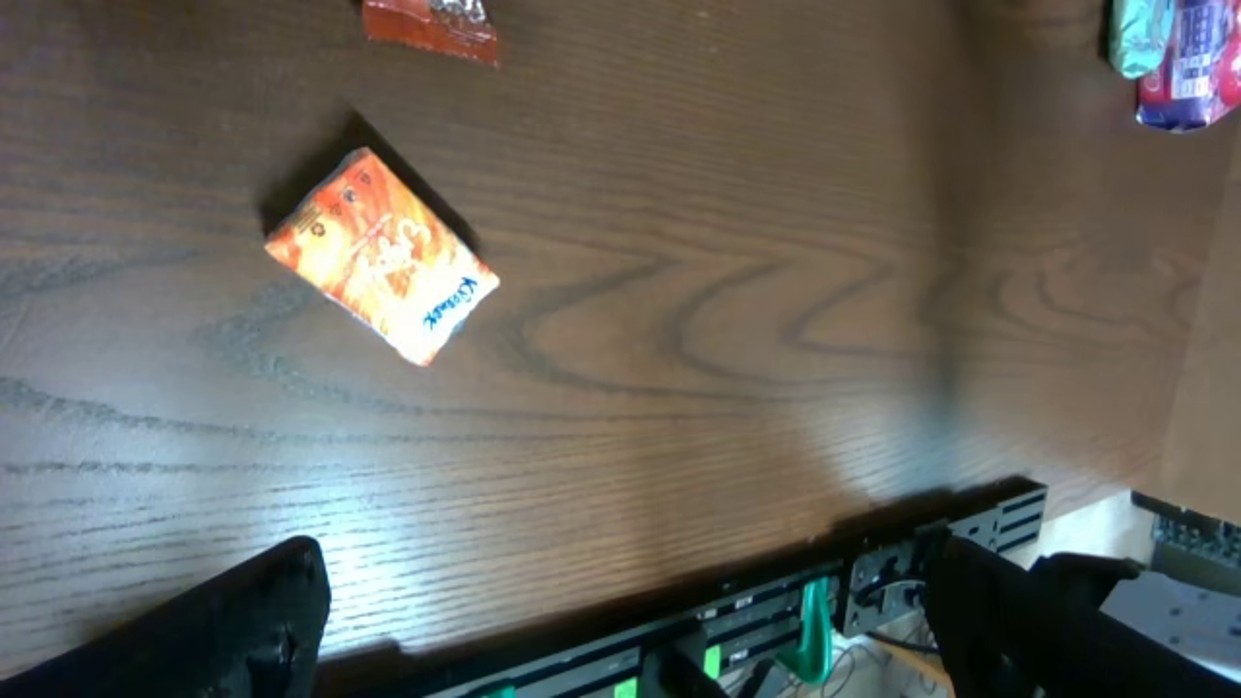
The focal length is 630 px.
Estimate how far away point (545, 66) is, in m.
0.289
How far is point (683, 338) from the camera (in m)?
0.363
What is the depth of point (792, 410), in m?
0.424
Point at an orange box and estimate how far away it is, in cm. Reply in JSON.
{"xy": [363, 241], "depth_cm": 23.3}
